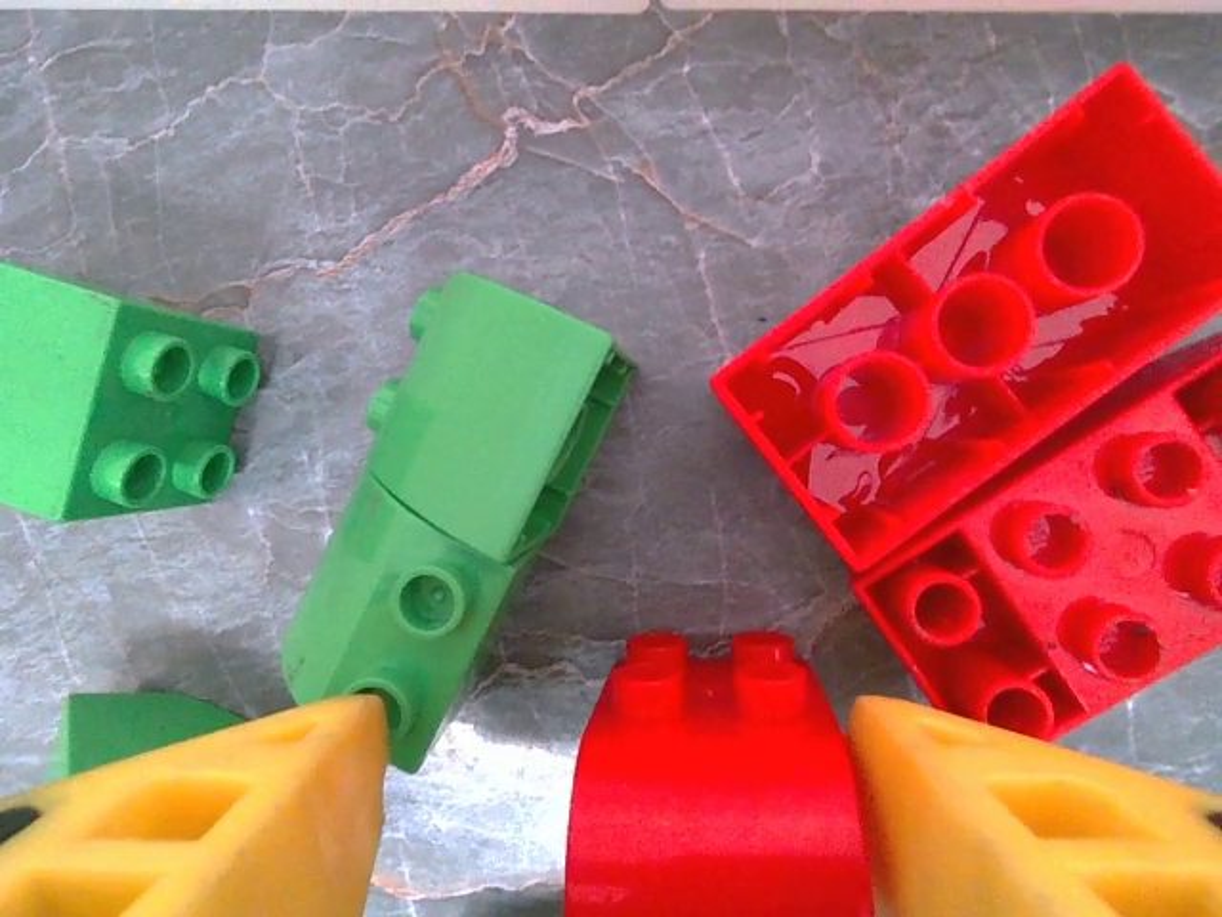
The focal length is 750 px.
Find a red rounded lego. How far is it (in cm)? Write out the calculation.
Position in the image: (718, 784)
Opposite edges: (575, 774), (854, 774)
Apparent size = 854 − 575 = 279 px
Physical size ≈ 3.1 cm
Depth = focal length × physical size ÷ apparent size = 750 × 3.1 ÷ 279 = 8.3 cm
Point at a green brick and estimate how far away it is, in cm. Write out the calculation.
Position in the image: (115, 392)
Opposite edges: (75, 520), (135, 305)
Apparent size = √((135 − 75)² + (520 − 305)²) = 223 px
Physical size ≈ 3.1 cm
Depth = focal length × physical size ÷ apparent size = 750 × 3.1 ÷ 223 = 10.4 cm
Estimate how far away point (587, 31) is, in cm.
12.1
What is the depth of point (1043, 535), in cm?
9.8
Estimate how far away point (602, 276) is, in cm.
12.2
